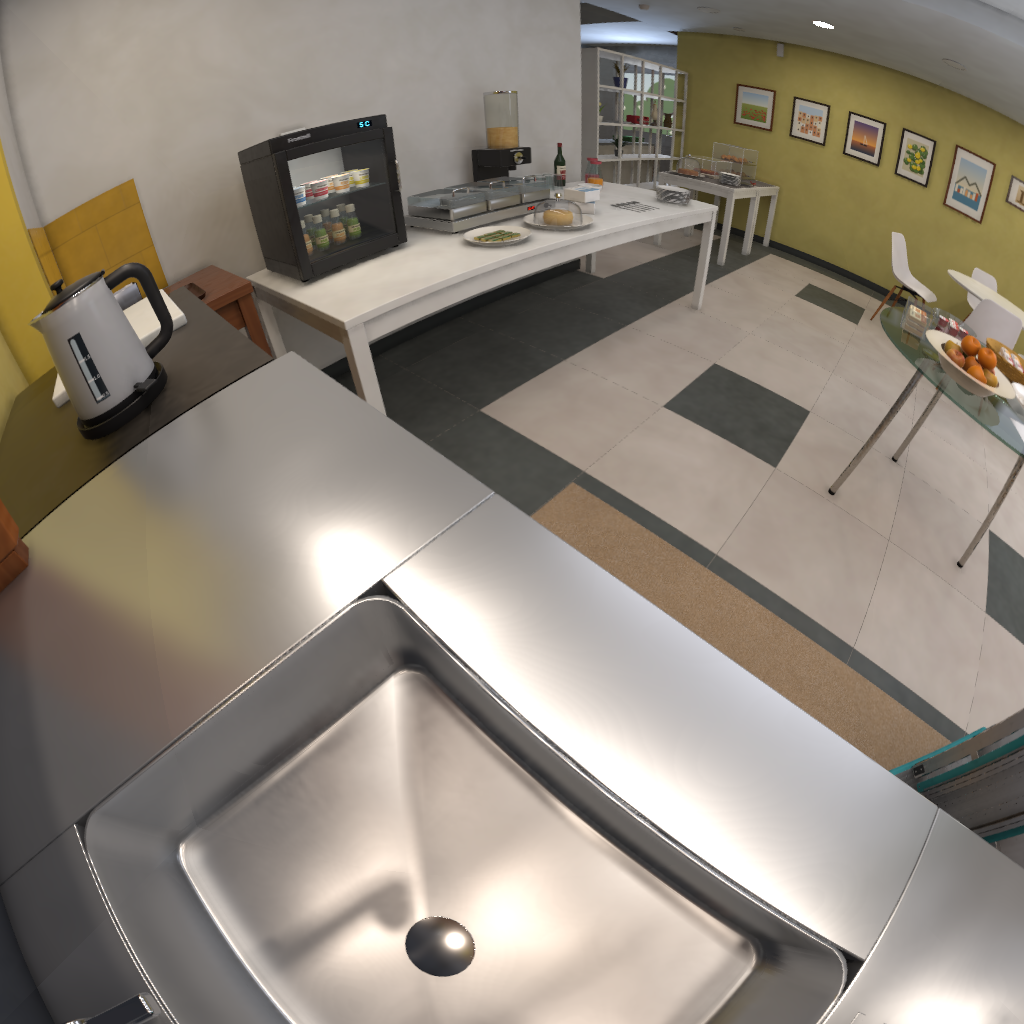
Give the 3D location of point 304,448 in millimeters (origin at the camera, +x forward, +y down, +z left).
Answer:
(445, -65, 214)

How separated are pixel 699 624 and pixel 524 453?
0.94m

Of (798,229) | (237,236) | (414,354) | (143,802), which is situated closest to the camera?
(143,802)

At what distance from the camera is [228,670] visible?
0.935 ft

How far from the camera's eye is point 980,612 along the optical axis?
3.876ft

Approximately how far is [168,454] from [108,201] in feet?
5.44

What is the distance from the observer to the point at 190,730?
253mm

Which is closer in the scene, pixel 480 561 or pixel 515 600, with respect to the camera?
pixel 515 600

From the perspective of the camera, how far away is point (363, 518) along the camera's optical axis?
37.8 centimetres

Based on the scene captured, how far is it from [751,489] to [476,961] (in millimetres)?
1781

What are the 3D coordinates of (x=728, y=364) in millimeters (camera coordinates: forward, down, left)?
(2291, -812, -1192)

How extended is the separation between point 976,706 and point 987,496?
4.472 ft

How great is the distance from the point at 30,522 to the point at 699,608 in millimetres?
1590

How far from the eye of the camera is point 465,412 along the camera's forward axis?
80.32 inches

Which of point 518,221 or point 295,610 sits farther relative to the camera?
point 518,221

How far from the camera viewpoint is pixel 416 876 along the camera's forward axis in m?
0.29

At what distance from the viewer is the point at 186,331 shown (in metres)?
0.73

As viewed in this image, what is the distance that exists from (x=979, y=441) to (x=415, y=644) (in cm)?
346.5

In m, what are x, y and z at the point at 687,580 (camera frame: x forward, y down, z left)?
(1.413, 0.220, -0.563)

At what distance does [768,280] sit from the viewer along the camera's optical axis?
10.816 feet

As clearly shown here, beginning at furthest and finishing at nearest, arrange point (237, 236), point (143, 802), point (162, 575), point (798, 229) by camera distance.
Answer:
point (798, 229) > point (237, 236) > point (162, 575) > point (143, 802)

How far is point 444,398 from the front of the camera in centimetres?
212.2

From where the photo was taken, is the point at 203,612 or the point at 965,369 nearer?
the point at 203,612
